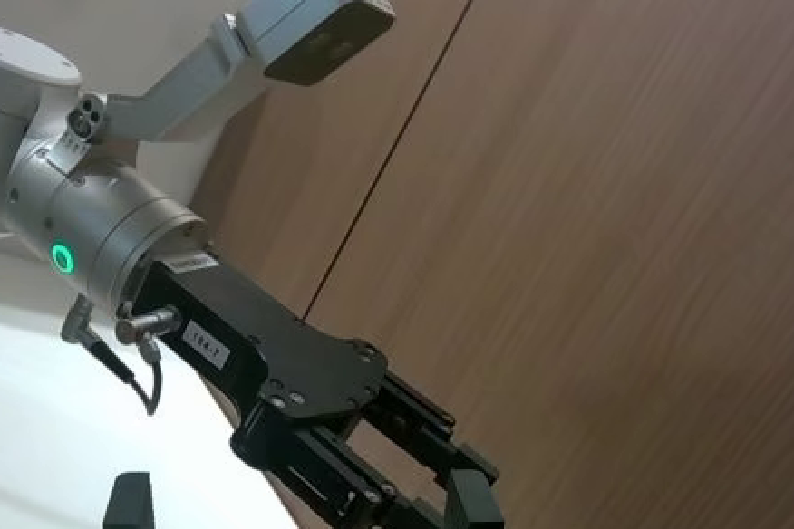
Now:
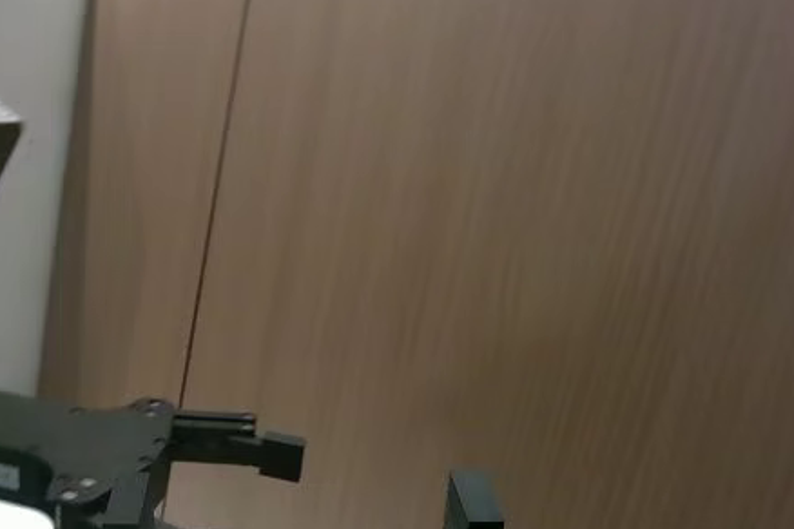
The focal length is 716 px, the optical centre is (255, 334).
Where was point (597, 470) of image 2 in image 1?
[732, 510]
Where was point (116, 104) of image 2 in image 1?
hidden
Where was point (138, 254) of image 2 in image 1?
[301, 168]
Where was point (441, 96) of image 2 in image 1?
[690, 86]
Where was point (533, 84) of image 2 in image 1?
out of view
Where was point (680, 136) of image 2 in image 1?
out of view
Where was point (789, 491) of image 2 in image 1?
out of view
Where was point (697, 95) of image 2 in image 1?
out of view
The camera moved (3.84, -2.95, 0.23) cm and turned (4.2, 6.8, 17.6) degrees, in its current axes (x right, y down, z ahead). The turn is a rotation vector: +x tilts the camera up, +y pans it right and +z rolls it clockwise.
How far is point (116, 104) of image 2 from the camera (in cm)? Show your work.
Match in image 1: hidden, so can't triangulate
Estimated depth ≈ 81.2 cm
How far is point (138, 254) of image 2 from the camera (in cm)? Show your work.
Match in image 1: (301, 168)
Lens distortion: small
Corrected for the turn = (301, 168) rotated by (-4.2, -6.8, -17.6) degrees = (173, 228)
Parallax in x = 173 − 138 = 35 px
Pixels from centre = 173 − 255 = -82 px
Depth = (focal length × move right − pixels from centre × move ahead) ÷ parallax = (716 × 3.84 − (-82) × 0.23) ÷ 35 = (2749.44 − (-18.86)) ÷ 35 = 2768.3 ÷ 35 = 79.1 cm
